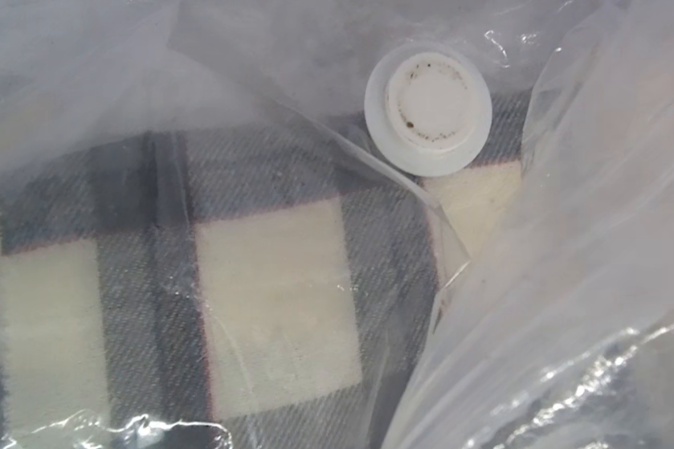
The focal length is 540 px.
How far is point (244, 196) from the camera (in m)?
0.26
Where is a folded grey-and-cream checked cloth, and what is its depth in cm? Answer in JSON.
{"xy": [218, 294], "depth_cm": 25.2}
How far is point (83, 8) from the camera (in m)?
0.28
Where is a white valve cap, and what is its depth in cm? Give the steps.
Position in the image: (426, 115)
Edge pixels: (428, 42), (428, 177)
Size in pixels = 177 - 42 = 135 px
True size ≈ 6.8 cm
Depth = focal length · true size / size in pixels = 540 · 6.8 / 135 = 27.2 cm
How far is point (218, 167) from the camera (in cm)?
26.5
